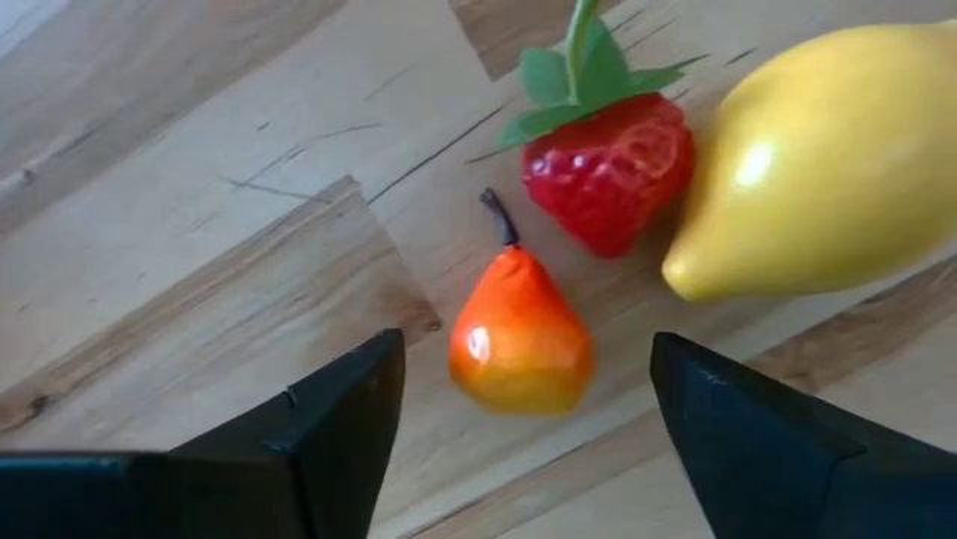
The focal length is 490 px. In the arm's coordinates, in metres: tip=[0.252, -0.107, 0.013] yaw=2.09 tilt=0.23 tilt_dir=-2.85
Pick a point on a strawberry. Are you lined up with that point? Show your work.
Strawberry: pixel (606, 139)
Spot straight below the gripper: (526, 357)
Gap right in the picture ≈ 0.010 m
Gap up in the picture ≈ 0.045 m
Picture right, in the arm's axes = (cos(yaw), sin(yaw)) = (cos(2.09), sin(2.09)) = (-0.496, 0.868)
Picture up, in the arm's axes = (-sin(yaw), cos(yaw)) = (-0.868, -0.496)
Move = gap right × picture right + gap up × picture up = 0.010 × (-0.496, 0.868) + 0.045 × (-0.868, -0.496) = (-0.044, -0.014) m
Goal = tip + move = (0.252, -0.107) + (-0.044, -0.014) = (0.208, -0.121) m
Distance to move = √((-0.044)² + (-0.014)²) = 0.046 m
Lined up (within 0.02 m)? 0.046 ≥ 0.02, so no
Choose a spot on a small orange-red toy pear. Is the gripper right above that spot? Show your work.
Small orange-red toy pear: pixel (519, 357)
Spot straight below the gripper: (526, 357)
Gap right in the picture ≈ -0.004 m
Gap up in the picture ≈ 0.005 m
Picture right, in the arm's axes = (cos(yaw), sin(yaw)) = (cos(2.09), sin(2.09)) = (-0.496, 0.868)
Picture up, in the arm's axes = (-sin(yaw), cos(yaw)) = (-0.868, -0.496)
Move = gap right × picture right + gap up × picture up = -0.004 × (-0.496, 0.868) + 0.005 × (-0.868, -0.496) = (-0.002, -0.006) m
Goal = tip + move = (0.252, -0.107) + (-0.002, -0.006) = (0.250, -0.113) m
Distance to move = √((-0.002)² + (-0.006)²) = 0.006 m
Lined up (within 0.02 m)? 0.006 < 0.02, so yes
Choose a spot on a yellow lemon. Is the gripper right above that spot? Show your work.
Yellow lemon: pixel (823, 207)
Spot straight below the gripper: (526, 357)
Gap right in the picture ≈ 0.041 m
Gap up in the picture ≈ 0.033 m
Picture right, in the arm's axes = (cos(yaw), sin(yaw)) = (cos(2.09), sin(2.09)) = (-0.496, 0.868)
Picture up, in the arm's axes = (-sin(yaw), cos(yaw)) = (-0.868, -0.496)
Move = gap right × picture right + gap up × picture up = 0.041 × (-0.496, 0.868) + 0.033 × (-0.868, -0.496) = (-0.049, 0.019) m
Goal = tip + move = (0.252, -0.107) + (-0.049, 0.019) = (0.203, -0.088) m
Distance to move = √((-0.049)² + 0.019²) = 0.053 m
Lined up (within 0.02 m)? 0.053 ≥ 0.02, so no
